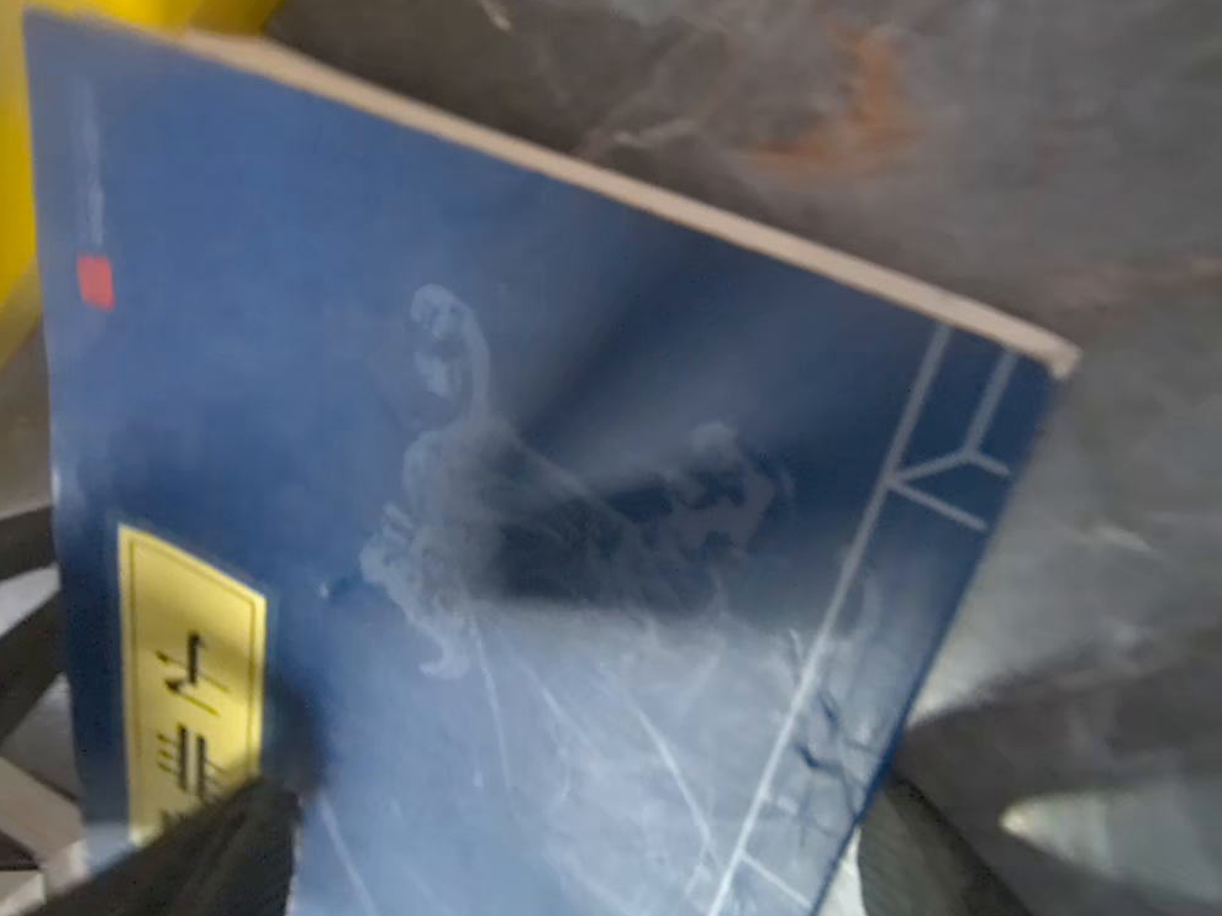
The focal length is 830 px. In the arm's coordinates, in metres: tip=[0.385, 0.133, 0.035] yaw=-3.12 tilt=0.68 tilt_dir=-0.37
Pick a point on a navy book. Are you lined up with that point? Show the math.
Navy book: pixel (540, 477)
Spot straight below the gripper: (600, 788)
Offset right in the image ≈ -0.006 m
Offset up in the image ≈ 0.037 m
Image right, in the arm's axes = (cos(yaw), sin(yaw)) = (cos(-3.12), sin(-3.12)) = (-1.000, -0.022)
Image up, in the arm's axes = (-sin(yaw), cos(yaw)) = (0.022, -1.000)
Move = offset right × image right + offset up × image up = -0.006 × (-1.000, -0.022) + 0.037 × (0.022, -1.000) = (0.007, -0.037) m
New position = tip + move = (0.385, 0.133) + (0.007, -0.037) = (0.392, 0.096) m
Length of the move = √(0.007² + (-0.037)²) = 0.038 m
Lined up (within 0.02 m)? 0.038 ≥ 0.02, so no
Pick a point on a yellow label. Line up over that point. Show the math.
Yellow label: pixel (194, 615)
Spot straight below the gripper: (600, 788)
Offset right in the image ≈ -0.068 m
Offset up in the image ≈ 0.004 m
Image right, in the arm's axes = (cos(yaw), sin(yaw)) = (cos(-3.12), sin(-3.12)) = (-1.000, -0.022)
Image up, in the arm's axes = (-sin(yaw), cos(yaw)) = (0.022, -1.000)
Move = offset right × image right + offset up × image up = -0.068 × (-1.000, -0.022) + 0.004 × (0.022, -1.000) = (0.068, -0.003) m
New position = tip + move = (0.385, 0.133) + (0.068, -0.003) = (0.453, 0.130) m
Length of the move = √(0.068² + (-0.003)²) = 0.068 m
Lined up already (within 0.02 m)? 0.068 ≥ 0.02, so no
